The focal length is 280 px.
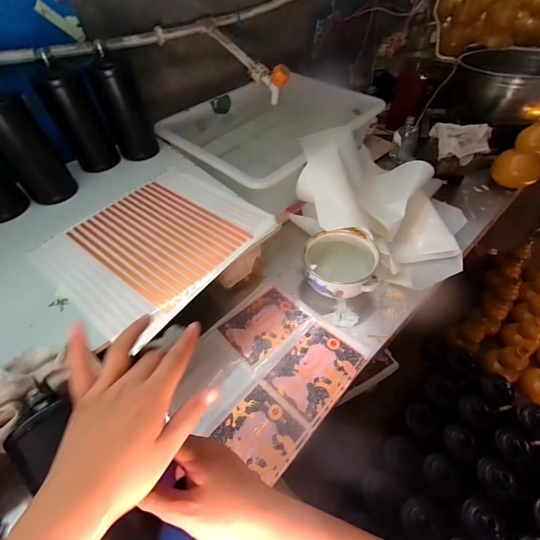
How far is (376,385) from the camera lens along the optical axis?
2.546 ft

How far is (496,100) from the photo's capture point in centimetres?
75.5

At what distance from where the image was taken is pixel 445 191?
767 millimetres

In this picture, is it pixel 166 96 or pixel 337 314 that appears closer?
pixel 337 314

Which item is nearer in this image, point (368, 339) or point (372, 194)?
point (368, 339)

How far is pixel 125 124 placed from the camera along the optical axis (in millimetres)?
563

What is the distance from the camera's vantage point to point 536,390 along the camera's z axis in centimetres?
83.6

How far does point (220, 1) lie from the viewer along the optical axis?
0.750m

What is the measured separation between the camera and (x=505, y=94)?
0.737 m

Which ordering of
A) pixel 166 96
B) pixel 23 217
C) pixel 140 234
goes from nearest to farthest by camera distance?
1. pixel 140 234
2. pixel 23 217
3. pixel 166 96

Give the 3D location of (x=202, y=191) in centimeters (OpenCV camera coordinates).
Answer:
(-12.9, -14.9, 54.2)

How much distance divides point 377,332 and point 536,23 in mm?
1283

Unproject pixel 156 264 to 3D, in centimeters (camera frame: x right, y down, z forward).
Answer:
(-17.2, -0.8, 43.2)

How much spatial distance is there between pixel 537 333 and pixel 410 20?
1086mm

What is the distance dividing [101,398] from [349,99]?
0.847 metres

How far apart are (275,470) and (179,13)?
3.244ft

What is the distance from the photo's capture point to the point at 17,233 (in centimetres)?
52.1

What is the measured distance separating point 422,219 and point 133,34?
2.547ft

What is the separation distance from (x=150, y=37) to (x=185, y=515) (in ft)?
2.888

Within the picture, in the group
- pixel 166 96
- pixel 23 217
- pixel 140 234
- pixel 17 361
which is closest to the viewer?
pixel 17 361

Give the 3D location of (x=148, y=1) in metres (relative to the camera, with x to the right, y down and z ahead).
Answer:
(-0.276, -0.613, 0.648)

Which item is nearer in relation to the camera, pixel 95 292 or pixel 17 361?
pixel 17 361

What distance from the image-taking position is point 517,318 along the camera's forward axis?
3.014ft
